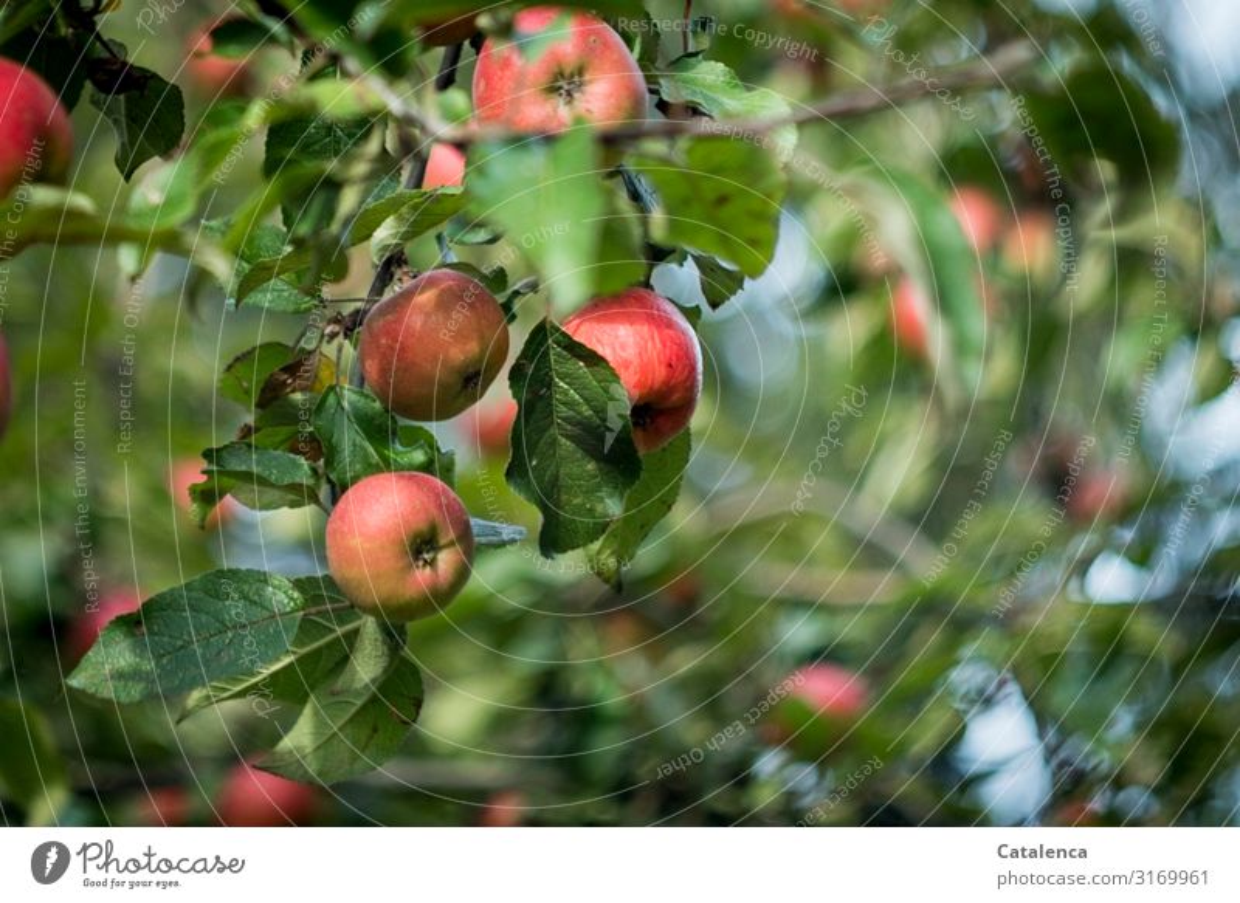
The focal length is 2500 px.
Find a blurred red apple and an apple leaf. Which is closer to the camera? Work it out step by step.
Blurred red apple: at (264, 799), depth ≈ 160.9 cm
Apple leaf: at (194, 635), depth ≈ 103.5 cm
Depths: 103.5 < 160.9
Closer: apple leaf
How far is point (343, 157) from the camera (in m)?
0.980
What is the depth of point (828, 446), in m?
1.791
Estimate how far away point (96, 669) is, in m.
1.007
